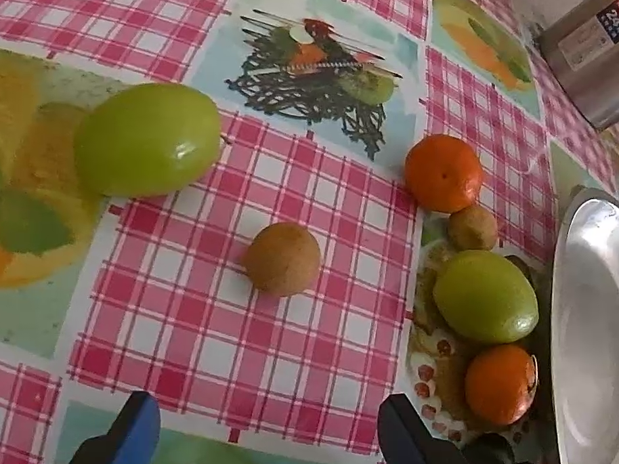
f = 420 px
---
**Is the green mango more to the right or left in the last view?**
Left.

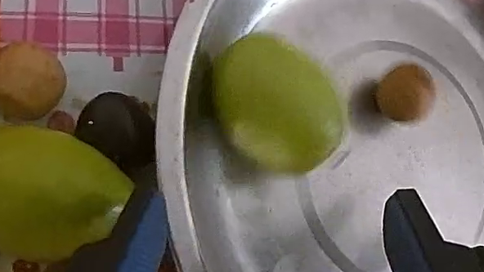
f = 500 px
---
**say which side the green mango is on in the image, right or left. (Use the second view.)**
Left.

